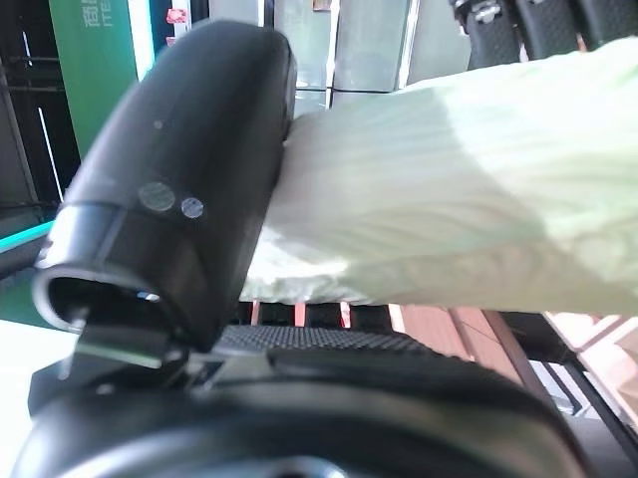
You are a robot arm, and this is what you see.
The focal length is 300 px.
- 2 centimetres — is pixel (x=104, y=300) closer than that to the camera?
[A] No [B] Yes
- A
